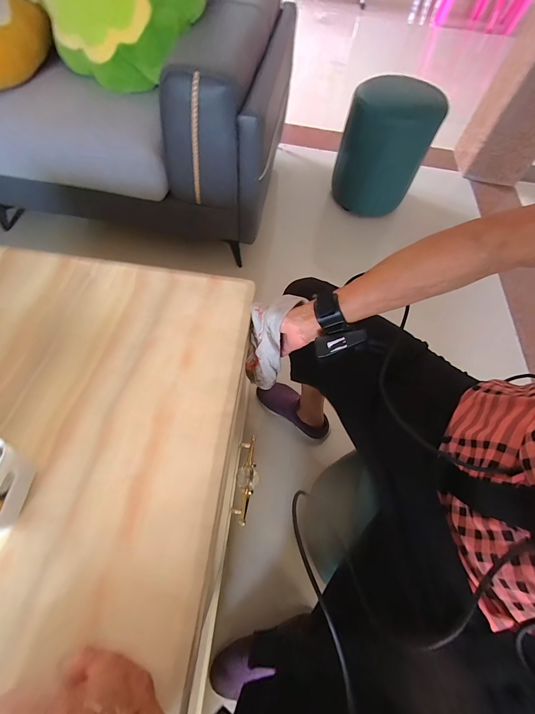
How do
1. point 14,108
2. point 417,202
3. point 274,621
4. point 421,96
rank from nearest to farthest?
point 274,621 → point 14,108 → point 421,96 → point 417,202

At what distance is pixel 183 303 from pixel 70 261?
0.718 feet

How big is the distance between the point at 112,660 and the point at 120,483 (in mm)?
162

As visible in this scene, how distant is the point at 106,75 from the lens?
0.91 m

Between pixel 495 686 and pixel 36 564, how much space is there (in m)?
0.46

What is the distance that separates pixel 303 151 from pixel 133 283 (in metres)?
1.57

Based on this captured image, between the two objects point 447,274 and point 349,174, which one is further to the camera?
point 349,174

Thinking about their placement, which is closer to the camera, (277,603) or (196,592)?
(196,592)

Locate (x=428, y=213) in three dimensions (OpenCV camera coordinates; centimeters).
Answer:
(81.6, -72.6, 149.2)

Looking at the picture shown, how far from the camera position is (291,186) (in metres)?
1.55

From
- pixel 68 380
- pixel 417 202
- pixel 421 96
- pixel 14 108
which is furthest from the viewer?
pixel 417 202

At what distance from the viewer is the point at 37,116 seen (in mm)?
869

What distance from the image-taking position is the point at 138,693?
265 millimetres

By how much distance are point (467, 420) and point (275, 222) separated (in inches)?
58.15

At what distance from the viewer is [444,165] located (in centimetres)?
188.2

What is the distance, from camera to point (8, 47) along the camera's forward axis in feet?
2.74

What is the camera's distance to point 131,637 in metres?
0.29

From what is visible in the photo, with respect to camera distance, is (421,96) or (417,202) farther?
(417,202)

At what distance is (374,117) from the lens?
106.8 cm

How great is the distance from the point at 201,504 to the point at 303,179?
5.463 feet

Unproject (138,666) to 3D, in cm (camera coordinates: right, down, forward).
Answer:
(-12.4, 29.7, 28.4)

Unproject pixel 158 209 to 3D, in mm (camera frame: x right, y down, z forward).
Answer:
(-358, -486, 973)

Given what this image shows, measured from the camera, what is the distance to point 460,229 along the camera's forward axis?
12.37 inches
